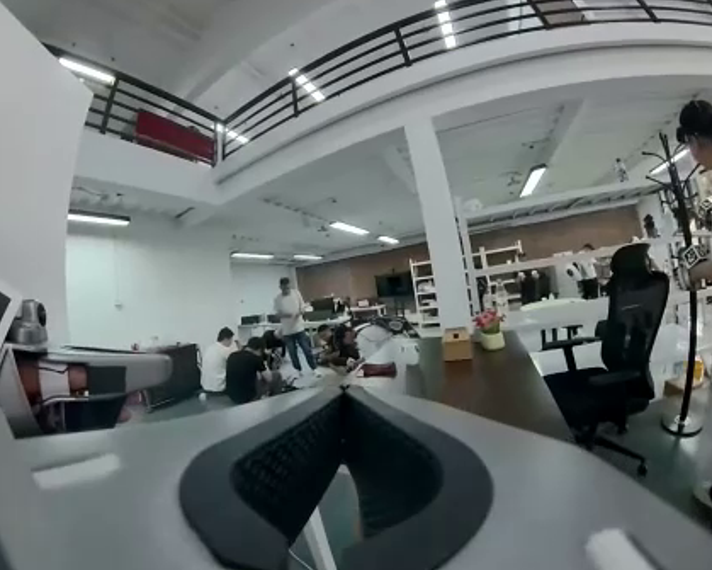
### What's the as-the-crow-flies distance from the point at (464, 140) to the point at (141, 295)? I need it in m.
It's about 4.36 metres.

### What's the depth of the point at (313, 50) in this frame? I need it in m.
Roughly 3.66 metres.

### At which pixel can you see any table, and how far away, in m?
(493, 363), 0.97 metres

